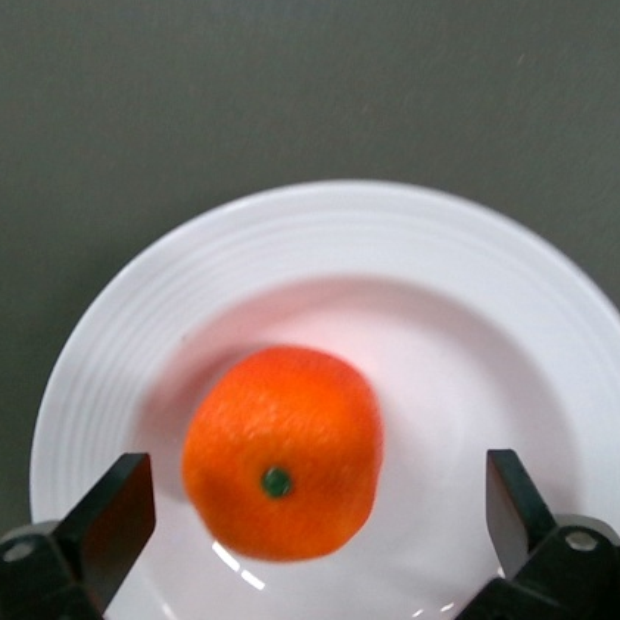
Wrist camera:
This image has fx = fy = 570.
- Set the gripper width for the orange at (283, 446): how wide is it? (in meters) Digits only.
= 0.063
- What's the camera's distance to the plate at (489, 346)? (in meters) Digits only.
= 0.199
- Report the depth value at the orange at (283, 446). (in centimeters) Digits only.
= 16.9
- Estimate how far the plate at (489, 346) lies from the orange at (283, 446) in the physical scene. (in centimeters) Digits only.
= 7.9
